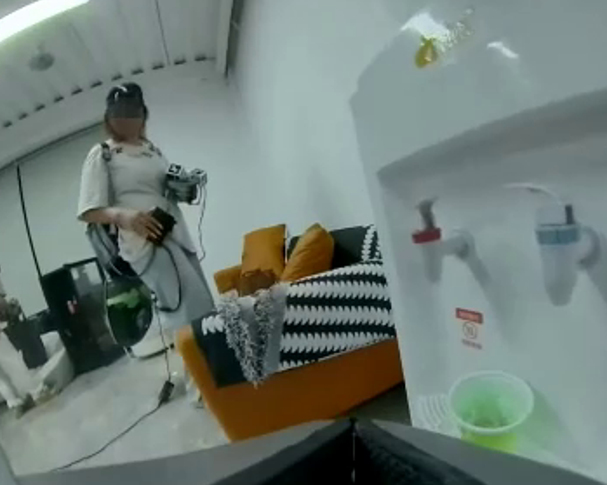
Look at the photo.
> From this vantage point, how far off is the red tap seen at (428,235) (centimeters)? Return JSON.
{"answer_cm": 19.6}
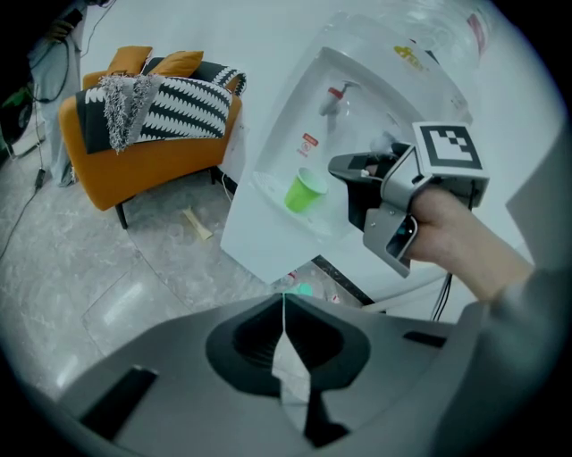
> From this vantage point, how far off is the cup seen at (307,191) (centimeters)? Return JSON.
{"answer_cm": 23.1}
